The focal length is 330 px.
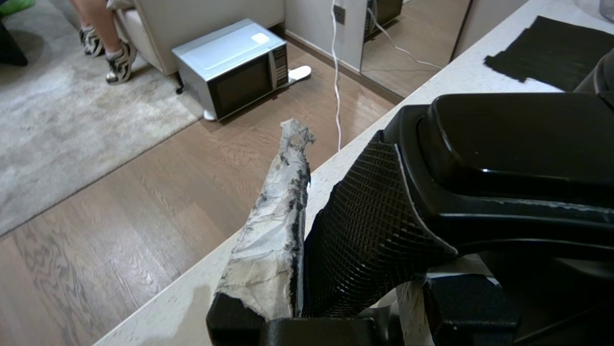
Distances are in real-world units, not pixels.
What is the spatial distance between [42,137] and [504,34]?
217.3cm

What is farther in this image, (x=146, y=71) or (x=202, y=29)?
(x=146, y=71)

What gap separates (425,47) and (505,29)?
152.8 cm

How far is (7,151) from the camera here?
68.70 inches

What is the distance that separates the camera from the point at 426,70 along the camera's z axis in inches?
78.85

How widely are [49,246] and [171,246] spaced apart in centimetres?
52.4

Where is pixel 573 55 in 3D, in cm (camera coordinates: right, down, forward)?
(57.1, -25.2, 68.9)

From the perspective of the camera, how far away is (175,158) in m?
1.678

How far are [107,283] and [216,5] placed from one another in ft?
4.763

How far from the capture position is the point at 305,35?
2.117 metres

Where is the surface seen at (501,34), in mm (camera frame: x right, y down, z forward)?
(440, -312, 733)

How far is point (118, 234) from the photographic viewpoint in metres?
1.427

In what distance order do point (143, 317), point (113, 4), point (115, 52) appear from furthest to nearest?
point (115, 52) → point (113, 4) → point (143, 317)

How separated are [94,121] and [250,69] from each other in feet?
3.139

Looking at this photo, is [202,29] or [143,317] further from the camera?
[202,29]

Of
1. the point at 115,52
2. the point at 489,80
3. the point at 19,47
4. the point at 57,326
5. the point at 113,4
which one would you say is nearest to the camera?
the point at 489,80

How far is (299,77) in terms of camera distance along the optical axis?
6.495 ft

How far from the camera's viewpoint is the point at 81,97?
6.590 feet

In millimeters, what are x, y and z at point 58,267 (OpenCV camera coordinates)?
(-1013, 384, 1344)

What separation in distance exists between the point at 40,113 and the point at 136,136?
65.7cm

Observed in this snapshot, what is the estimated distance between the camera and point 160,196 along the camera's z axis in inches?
60.56

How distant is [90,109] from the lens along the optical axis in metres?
1.934

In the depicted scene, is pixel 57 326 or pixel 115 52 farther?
pixel 115 52
